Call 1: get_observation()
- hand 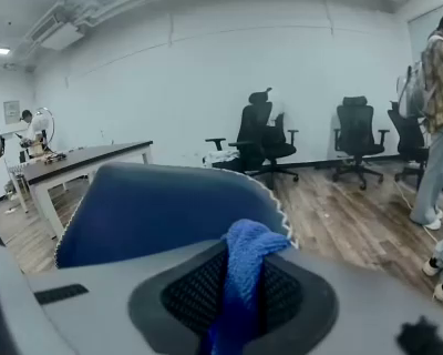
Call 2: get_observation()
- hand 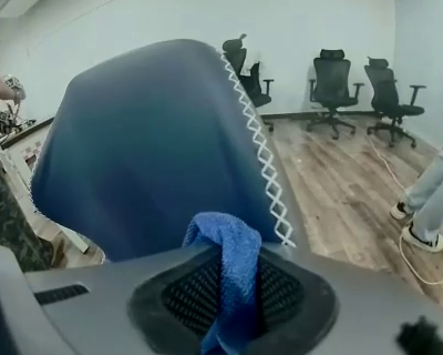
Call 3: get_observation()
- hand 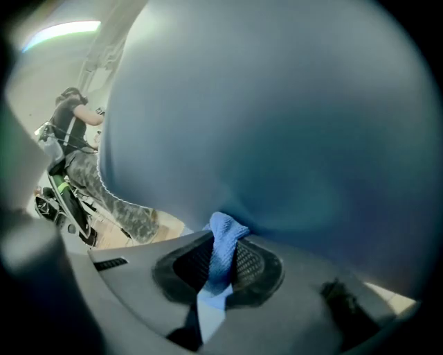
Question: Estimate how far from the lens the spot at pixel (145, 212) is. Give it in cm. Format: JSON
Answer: {"result_cm": 82}

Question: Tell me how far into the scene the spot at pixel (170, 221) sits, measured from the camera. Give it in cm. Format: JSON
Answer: {"result_cm": 88}

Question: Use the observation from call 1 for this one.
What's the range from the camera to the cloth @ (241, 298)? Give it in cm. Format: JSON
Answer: {"result_cm": 9}

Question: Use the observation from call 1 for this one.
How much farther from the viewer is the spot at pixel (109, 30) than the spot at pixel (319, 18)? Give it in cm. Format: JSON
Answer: {"result_cm": 61}

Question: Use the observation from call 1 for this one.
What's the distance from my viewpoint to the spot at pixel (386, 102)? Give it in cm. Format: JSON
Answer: {"result_cm": 169}

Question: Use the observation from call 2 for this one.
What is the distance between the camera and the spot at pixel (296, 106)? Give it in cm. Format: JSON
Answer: {"result_cm": 224}

